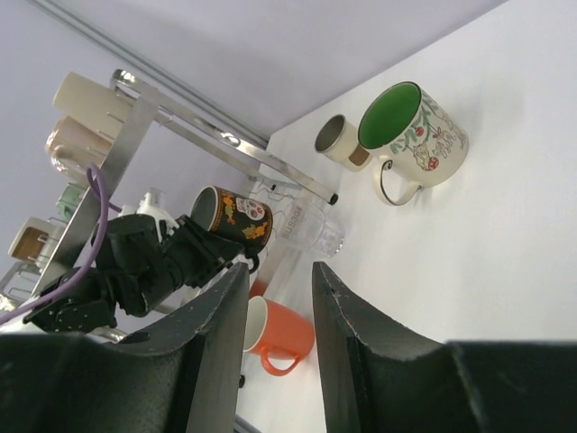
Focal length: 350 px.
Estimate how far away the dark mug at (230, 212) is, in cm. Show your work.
True size ≈ 13.9 cm
Opposite edges: (204, 189), (265, 244)
Apparent size = √((265 - 204)² + (244 - 189)²) = 82 px
Depth = focal length × true size / apparent size = 350 × 13.9 / 82 = 59.3 cm
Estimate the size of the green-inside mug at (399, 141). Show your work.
True size ≈ 14.3 cm
Opposite edges: (368, 108), (439, 183)
Apparent size = √((439 - 368)² + (183 - 108)²) = 103 px
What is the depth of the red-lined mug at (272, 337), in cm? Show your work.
True size ≈ 8.2 cm
Opposite edges: (260, 358), (289, 309)
Apparent size = √((289 - 260)² + (358 - 309)²) = 57 px
Depth = focal length × true size / apparent size = 350 × 8.2 / 57 = 50.4 cm
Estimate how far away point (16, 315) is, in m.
0.401
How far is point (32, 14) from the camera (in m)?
0.793
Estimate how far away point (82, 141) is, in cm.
56.7
